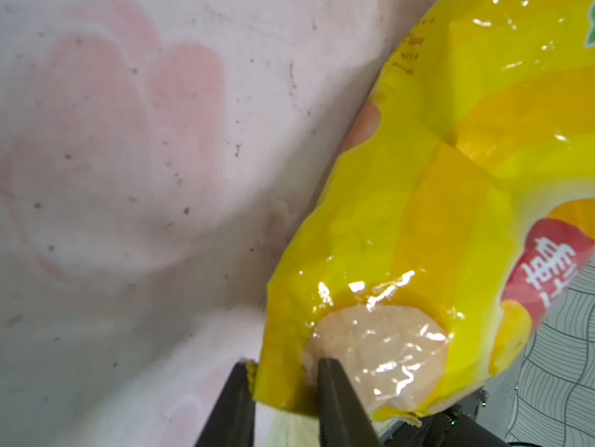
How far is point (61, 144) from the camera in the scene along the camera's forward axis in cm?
6.9

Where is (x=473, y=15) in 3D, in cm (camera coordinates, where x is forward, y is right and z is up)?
(11.1, 5.9, 6.6)

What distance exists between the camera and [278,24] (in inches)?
3.79

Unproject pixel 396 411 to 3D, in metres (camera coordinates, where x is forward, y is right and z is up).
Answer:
(0.104, 0.028, -0.050)

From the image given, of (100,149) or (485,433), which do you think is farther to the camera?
(485,433)

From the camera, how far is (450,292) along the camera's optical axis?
104mm

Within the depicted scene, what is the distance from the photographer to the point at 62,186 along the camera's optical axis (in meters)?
0.07

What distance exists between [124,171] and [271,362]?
0.06 m

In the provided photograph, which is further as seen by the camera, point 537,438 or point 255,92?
point 537,438

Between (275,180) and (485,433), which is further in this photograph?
(485,433)

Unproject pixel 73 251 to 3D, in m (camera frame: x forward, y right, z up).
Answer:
(0.077, -0.051, -0.006)

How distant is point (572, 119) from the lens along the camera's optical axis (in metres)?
0.11

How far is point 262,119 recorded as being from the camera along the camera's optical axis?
102 millimetres

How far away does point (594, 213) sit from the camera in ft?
0.39

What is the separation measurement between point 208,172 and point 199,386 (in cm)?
6.5

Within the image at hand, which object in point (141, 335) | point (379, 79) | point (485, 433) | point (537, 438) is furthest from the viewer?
point (537, 438)

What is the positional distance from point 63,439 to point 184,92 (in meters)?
0.09

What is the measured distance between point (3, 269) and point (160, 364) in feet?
0.16

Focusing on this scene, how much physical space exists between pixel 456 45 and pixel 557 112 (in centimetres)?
3.9

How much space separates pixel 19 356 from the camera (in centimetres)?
7.6

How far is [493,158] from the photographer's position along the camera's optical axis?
0.11 metres

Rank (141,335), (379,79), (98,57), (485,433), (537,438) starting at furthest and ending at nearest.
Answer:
(537,438), (485,433), (379,79), (141,335), (98,57)

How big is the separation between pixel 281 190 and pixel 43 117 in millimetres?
68
